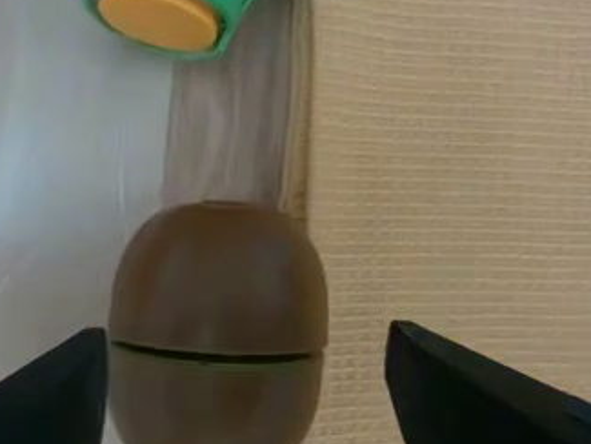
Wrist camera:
(1) Camera distance of the surface at (473, 332)? I need it in mm. Reply in plain English.
Solution: Depth: 168 millimeters.
(2) Of the surface at (491, 406) and the surface at (255, 430), which lies nearer to the camera? Reply in plain English.
Solution: The surface at (491, 406) is closer to the camera.
(3) Camera-to-surface at (26, 299) range? I need it in mm. Reply in plain English.
Solution: About 148 millimeters from the camera.
